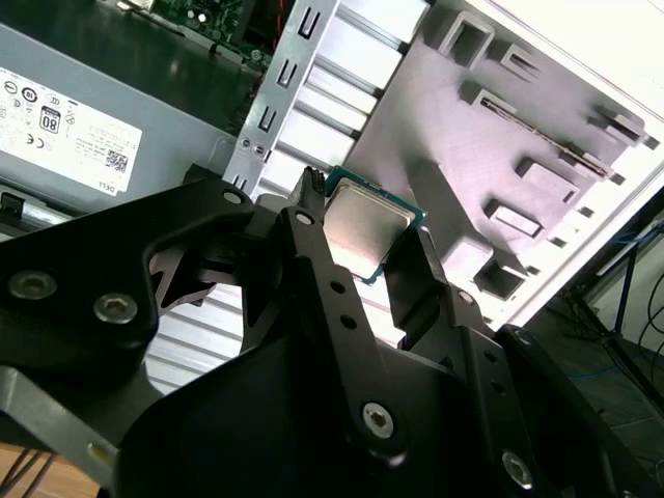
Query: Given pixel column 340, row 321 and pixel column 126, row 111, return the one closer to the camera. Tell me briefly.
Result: Pixel column 340, row 321 is closest.
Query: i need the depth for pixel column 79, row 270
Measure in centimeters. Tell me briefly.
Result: About 7.1 cm from the camera.
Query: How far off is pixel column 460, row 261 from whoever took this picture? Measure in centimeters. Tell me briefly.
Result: 26.1 cm or so.
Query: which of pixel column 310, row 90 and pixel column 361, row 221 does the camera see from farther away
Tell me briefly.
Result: The more distant is pixel column 310, row 90.
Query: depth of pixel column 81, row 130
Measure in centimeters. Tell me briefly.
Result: Looks like 20.3 cm.
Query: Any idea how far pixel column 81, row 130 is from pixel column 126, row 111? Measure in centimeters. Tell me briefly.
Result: Somewhere around 2.6 cm.
